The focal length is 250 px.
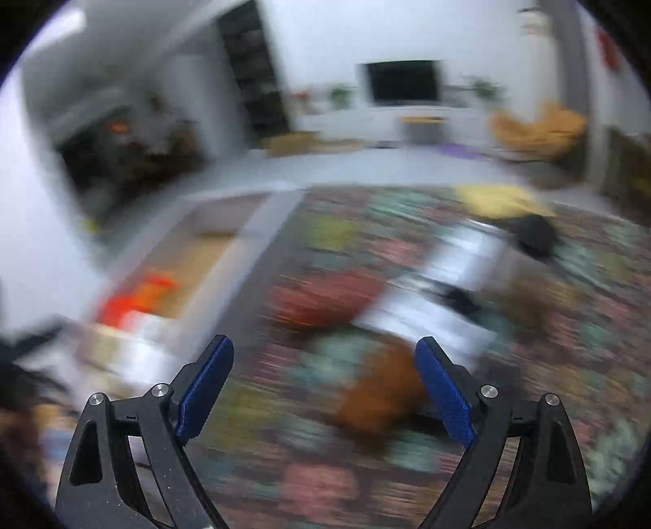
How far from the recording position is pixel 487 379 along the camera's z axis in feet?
0.70

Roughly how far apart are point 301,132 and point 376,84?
1.07 meters

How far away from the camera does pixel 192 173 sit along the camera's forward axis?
3571 millimetres

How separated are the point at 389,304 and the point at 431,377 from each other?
0.693ft

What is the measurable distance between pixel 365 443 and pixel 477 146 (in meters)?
2.76

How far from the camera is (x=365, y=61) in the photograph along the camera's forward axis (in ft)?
6.88

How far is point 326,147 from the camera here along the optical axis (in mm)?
2620

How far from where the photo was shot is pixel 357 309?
0.31m

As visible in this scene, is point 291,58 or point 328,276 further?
point 291,58

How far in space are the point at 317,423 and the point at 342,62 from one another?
3264 mm

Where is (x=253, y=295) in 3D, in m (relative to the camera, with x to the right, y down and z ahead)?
(-0.102, 0.038, 0.363)

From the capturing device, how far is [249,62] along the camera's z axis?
2432 millimetres

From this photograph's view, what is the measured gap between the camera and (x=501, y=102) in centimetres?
172.2

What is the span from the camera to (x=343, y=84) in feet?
7.87

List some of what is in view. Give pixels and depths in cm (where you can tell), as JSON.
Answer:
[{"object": "box", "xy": [260, 227], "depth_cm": 35.8}, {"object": "yellow chair", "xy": [541, 130]}, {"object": "brown soft toy", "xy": [382, 390], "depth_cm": 19.8}, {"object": "patterned rug", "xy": [260, 439], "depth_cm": 22.9}, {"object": "TV", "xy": [404, 81], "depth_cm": 210.2}]

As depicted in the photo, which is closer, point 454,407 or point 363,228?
point 454,407

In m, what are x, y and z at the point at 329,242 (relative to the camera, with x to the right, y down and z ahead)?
(0.013, -0.049, 0.450)

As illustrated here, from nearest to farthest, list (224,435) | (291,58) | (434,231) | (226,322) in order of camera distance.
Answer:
(224,435) → (226,322) → (434,231) → (291,58)
